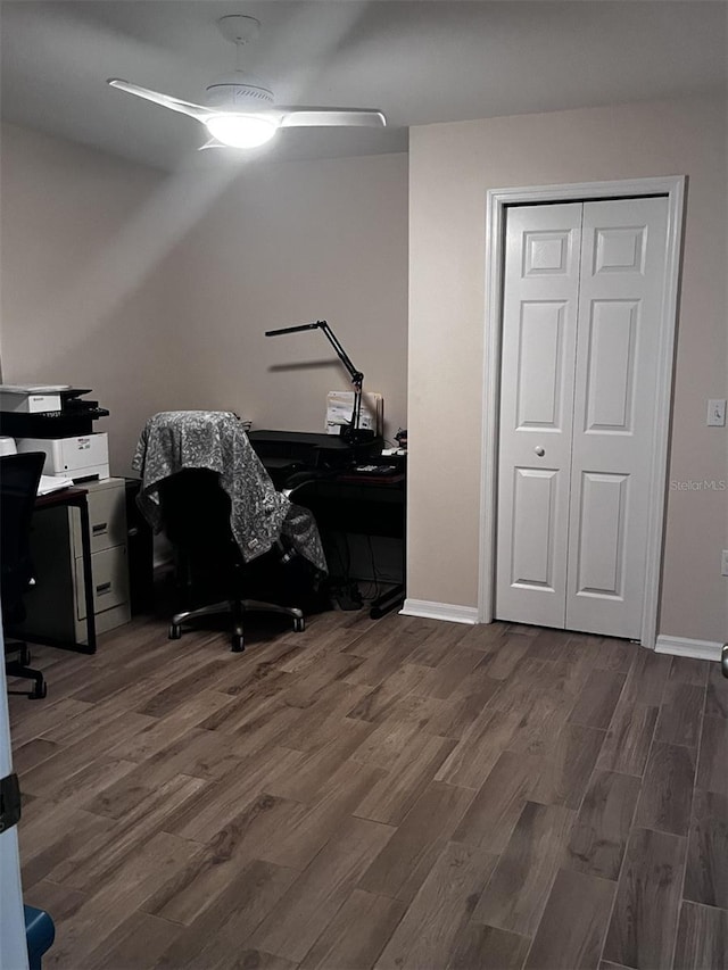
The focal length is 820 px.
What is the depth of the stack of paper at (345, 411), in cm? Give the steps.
Edge pixels: (325, 413), (383, 413)
Physical size ≈ 32.4 cm
Apparent size = 383 - 325 = 58 px
Depth = focal length · physical size / apparent size = 820 · 32.4 / 58 = 458.1 cm
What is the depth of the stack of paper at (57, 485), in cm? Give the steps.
Edge pixels: (37, 495), (73, 482)
Physical size ≈ 16.7 cm
Apparent size = √((73 - 37)² + (495 - 482)²) = 38 px
Depth = focal length · physical size / apparent size = 820 · 16.7 / 38 = 360.4 cm
